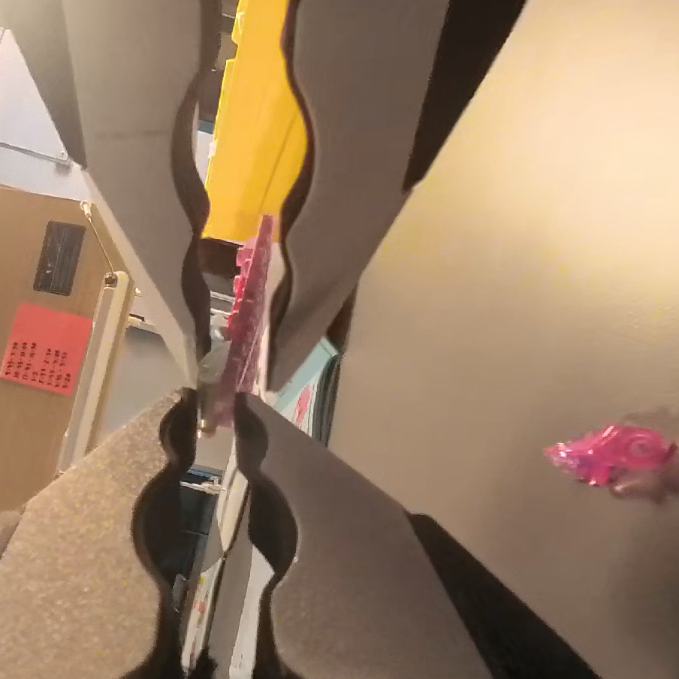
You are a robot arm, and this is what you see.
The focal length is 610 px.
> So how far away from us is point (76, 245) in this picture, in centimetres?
57.7 cm
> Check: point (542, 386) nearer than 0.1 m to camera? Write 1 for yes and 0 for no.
0
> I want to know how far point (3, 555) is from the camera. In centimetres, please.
7.5 cm
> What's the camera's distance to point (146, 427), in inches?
4.4 in
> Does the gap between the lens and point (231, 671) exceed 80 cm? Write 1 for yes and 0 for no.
0
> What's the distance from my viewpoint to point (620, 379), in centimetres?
14.4 cm
